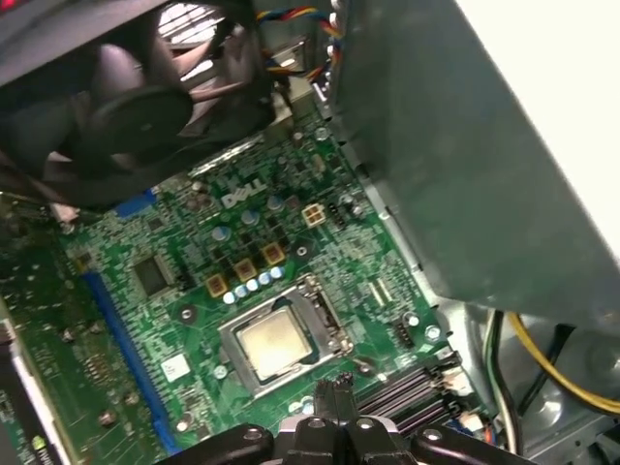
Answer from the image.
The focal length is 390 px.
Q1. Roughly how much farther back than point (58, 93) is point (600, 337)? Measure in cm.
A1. About 11.8 cm.

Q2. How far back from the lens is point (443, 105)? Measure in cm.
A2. Its depth is about 11.5 cm.

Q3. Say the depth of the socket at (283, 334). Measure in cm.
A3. Looks like 21.4 cm.

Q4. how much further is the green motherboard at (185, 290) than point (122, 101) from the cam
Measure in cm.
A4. Around 10.6 cm deeper.

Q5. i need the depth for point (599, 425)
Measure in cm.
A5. Close to 21.9 cm.

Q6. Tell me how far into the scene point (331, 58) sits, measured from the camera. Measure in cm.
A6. Somewhere near 17.5 cm.

